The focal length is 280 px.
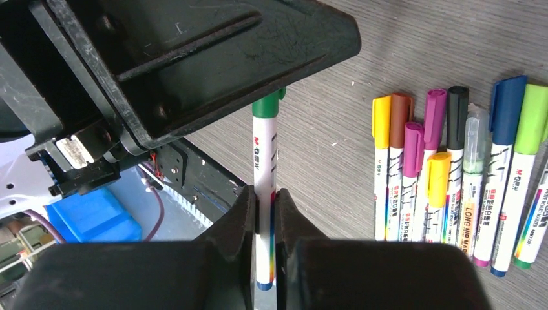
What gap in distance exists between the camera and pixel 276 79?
9.6 centimetres

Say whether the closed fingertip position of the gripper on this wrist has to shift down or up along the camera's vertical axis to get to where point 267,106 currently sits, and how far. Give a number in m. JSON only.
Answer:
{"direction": "up", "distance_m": 0.039}

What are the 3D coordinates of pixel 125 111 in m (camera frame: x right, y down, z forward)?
(-0.044, -0.014, 0.084)

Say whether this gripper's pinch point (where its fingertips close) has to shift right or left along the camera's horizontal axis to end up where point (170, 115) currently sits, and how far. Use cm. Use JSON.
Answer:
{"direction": "left", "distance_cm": 3.1}

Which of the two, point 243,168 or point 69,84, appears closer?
point 69,84

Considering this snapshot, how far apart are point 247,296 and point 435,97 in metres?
0.17

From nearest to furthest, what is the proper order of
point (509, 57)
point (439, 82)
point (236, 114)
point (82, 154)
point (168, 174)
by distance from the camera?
point (82, 154) → point (509, 57) → point (439, 82) → point (236, 114) → point (168, 174)

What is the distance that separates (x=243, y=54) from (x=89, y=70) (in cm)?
4.6

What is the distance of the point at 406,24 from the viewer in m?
0.19

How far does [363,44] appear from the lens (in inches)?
8.21

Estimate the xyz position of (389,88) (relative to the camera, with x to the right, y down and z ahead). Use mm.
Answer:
(89, -53, 210)

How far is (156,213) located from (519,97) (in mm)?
568

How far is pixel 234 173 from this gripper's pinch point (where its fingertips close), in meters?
0.22

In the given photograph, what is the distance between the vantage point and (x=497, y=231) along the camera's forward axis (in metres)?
0.20

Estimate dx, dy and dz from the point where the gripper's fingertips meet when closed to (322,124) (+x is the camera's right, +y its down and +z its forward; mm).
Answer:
(51, -49, 107)

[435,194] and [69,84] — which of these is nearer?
[69,84]

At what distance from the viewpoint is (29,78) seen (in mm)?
72

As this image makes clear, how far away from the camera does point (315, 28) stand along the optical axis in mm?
93

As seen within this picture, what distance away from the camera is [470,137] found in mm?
180

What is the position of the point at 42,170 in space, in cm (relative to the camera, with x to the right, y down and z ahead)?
(-27.1, 1.4, 32.9)

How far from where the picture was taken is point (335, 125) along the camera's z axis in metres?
0.25

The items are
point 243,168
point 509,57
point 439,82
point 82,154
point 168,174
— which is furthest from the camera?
point 168,174

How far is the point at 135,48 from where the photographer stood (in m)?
0.09

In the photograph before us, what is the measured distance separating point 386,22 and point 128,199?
0.61 meters

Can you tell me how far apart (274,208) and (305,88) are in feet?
0.52

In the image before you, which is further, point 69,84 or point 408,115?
point 408,115

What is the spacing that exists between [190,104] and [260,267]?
0.279 feet
